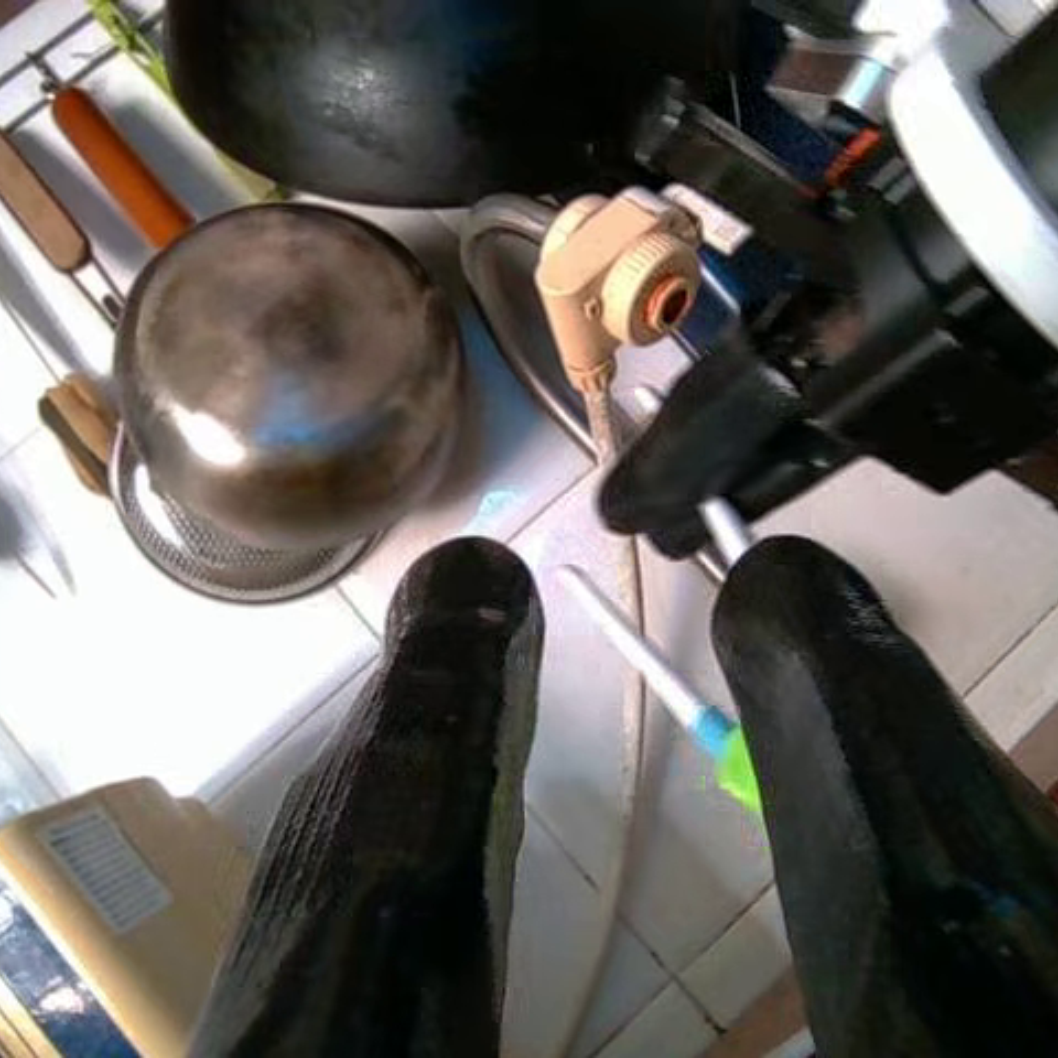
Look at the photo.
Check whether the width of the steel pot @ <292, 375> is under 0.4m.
Yep
